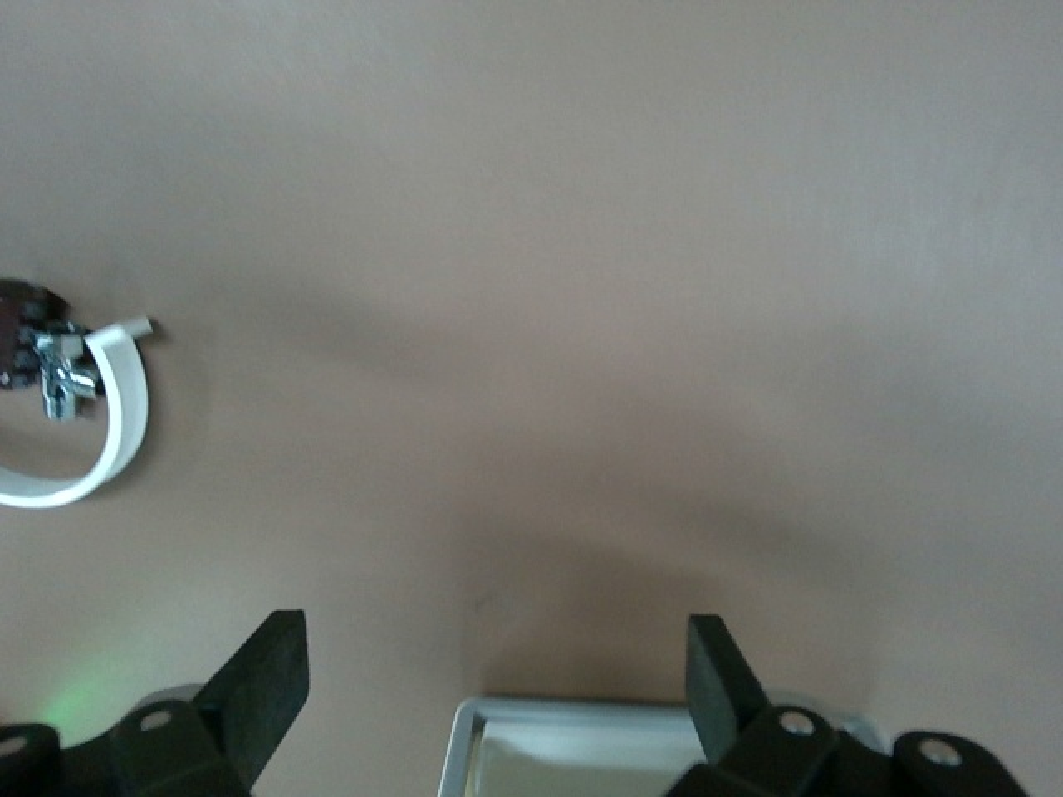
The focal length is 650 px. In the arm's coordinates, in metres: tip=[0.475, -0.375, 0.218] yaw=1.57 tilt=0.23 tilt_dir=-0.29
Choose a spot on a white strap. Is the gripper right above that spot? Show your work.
White strap: pixel (128, 415)
Where the gripper would land: (544, 393)
Offset right in the picture ≈ -0.249 m
Offset up in the picture ≈ -0.010 m
Picture right, in the arm's axes = (cos(yaw), sin(yaw)) = (cos(1.57), sin(1.57)) = (0.001, 1.000)
Picture up, in the arm's axes = (-sin(yaw), cos(yaw)) = (-1.000, 0.001)
Move = offset right * picture right + offset up * picture up = -0.249 * (0.001, 1.000) + (-0.010) * (-1.000, 0.001) = (0.010, -0.249) m
Goal = tip + move = (0.475, -0.375) + (0.010, -0.249) = (0.485, -0.624) m
Distance to move = sqrt(0.010^2 + (-0.249)^2) = 0.249 m
Lined up (within 0.02 m)? 0.249 >= 0.02, so no
